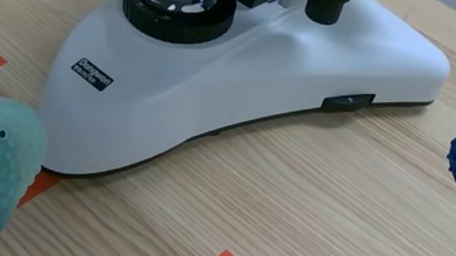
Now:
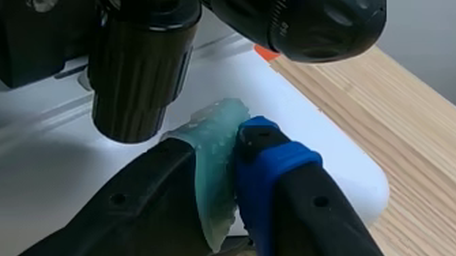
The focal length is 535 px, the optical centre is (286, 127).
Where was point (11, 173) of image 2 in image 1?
[263, 49]
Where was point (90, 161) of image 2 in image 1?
[294, 44]
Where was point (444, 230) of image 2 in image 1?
out of view
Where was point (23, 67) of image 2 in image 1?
out of view
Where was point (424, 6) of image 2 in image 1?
out of view
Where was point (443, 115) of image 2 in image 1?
out of view
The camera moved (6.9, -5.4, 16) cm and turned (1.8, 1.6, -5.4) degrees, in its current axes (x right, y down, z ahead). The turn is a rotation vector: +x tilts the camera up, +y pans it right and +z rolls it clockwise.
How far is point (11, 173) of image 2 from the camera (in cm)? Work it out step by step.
In image 1: (263, 49)
Lens distortion: small
Corrected for the turn = (263, 49) rotated by (-1.8, -1.6, 5.4) degrees = (255, 63)
Disparity in x = 255 - 11 = 244 px
Pixels from centre = 255 - 286 = -31 px
Depth = (focal length * move right - pixels from centre * move ahead) / disparity = (535 * 6.9 - (-31) * 16) / 244 = (3691.5 - (-496)) / 244 = 4187.5 / 244 = 17.2 cm
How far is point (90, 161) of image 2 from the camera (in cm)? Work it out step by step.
In image 1: (294, 44)
Lens distortion: small
Corrected for the turn = (294, 44) rotated by (-1.8, -1.6, 5.4) degrees = (286, 62)
Disparity in x = 286 - 90 = 196 px
Pixels from centre = 286 - 286 = 0 px
Depth = (focal length * move right - pixels from centre * move ahead) / disparity = (535 * 6.9 - 0 * 16) / 196 = (3691.5 - 0) / 196 = 3691.5 / 196 = 18.8 cm
